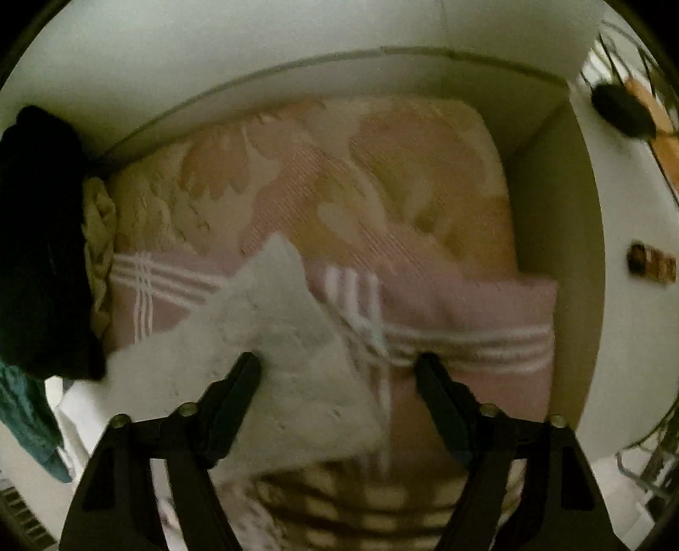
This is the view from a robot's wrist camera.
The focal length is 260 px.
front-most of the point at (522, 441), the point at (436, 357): The point at (522, 441).
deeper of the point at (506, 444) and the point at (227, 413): The point at (227, 413).
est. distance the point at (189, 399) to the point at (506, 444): 134 millimeters.
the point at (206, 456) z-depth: 51 millimeters.
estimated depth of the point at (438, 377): 86 millimeters.
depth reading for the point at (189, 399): 108 millimeters.
